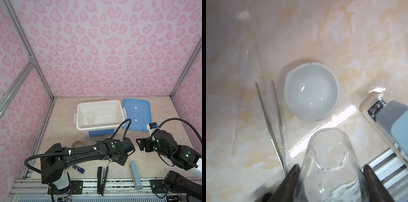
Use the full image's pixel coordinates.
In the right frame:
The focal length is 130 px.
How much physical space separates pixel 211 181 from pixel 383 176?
0.257 m

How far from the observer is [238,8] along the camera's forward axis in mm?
161

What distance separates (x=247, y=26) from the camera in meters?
0.164

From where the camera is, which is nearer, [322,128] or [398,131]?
[398,131]

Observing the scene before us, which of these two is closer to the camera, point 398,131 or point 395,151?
point 398,131

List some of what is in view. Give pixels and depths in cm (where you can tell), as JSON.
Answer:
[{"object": "little beaker", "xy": [326, 149]}, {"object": "thin clear dropper", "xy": [239, 96]}, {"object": "small white dish", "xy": [311, 92], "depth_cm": 16.0}]

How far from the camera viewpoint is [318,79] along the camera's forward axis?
6.09 inches

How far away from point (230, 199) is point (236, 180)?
29 millimetres

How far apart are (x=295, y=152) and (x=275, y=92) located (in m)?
0.085

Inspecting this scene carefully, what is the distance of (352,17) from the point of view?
15.2 cm

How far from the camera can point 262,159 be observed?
19.4 centimetres

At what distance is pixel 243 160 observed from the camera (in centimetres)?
19.6

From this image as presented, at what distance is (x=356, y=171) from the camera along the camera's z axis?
0.077 meters

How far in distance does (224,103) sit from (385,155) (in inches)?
9.44

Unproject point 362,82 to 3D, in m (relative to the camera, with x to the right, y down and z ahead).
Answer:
(0.079, -0.025, 0.165)

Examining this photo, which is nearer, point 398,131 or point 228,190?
point 398,131

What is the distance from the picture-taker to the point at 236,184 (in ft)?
0.666

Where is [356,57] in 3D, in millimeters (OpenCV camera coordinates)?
(68, -55, 160)
